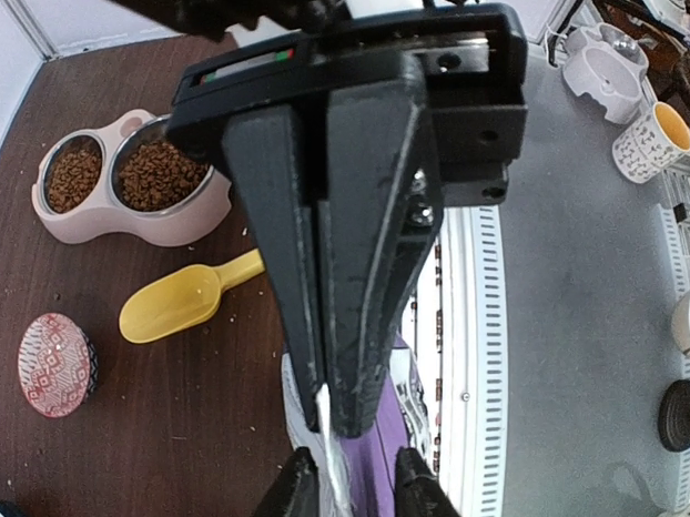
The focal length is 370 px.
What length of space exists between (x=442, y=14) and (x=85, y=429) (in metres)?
0.509

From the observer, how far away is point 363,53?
0.079 metres

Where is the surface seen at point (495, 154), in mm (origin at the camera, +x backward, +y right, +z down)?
(-107, 46, -32)

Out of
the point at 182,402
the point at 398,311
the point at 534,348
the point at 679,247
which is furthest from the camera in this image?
the point at 679,247

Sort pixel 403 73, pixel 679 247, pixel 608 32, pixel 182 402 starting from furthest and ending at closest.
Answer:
pixel 608 32, pixel 679 247, pixel 182 402, pixel 403 73

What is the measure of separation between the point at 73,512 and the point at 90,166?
45.3 cm

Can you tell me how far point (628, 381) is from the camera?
386mm

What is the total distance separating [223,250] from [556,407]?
0.442 meters

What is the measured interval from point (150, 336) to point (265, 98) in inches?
13.09

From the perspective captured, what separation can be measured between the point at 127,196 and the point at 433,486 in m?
0.432

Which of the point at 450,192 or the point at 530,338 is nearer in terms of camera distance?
the point at 450,192

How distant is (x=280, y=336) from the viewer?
395 mm

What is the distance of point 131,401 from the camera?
0.363m

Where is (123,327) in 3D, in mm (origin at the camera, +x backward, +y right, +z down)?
(-338, -231, 70)

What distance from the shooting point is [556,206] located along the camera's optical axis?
0.456 m

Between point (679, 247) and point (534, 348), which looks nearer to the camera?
point (534, 348)

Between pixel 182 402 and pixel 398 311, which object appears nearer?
pixel 398 311

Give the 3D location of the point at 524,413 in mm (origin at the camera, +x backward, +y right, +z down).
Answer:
(-375, 208, 179)

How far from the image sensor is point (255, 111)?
85mm

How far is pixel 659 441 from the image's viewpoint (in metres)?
0.360

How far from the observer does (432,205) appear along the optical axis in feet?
0.352

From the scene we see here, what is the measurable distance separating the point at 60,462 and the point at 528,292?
633 mm

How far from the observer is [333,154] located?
76 mm
